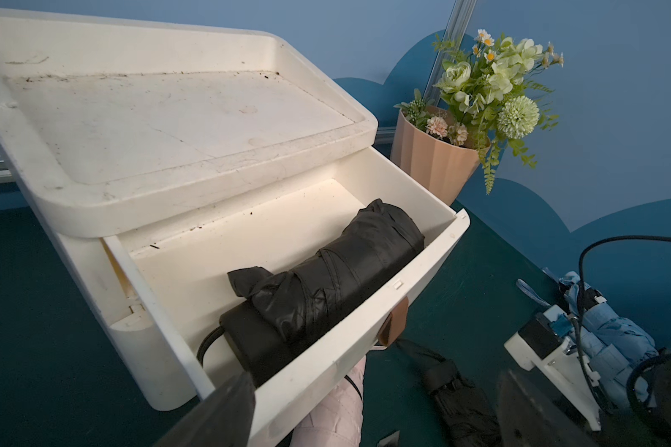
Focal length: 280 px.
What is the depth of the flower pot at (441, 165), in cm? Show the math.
Real span ≈ 16.5 cm
Edge pixels: (395, 131), (466, 180)
Span in the image = √((466 - 395)² + (180 - 131)²) = 86 px
Distance = focal length · real span / span in the image = 280 · 16.5 / 86 = 53.7 cm
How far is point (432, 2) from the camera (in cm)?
61.6
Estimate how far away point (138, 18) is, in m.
0.369
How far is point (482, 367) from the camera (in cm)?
39.9
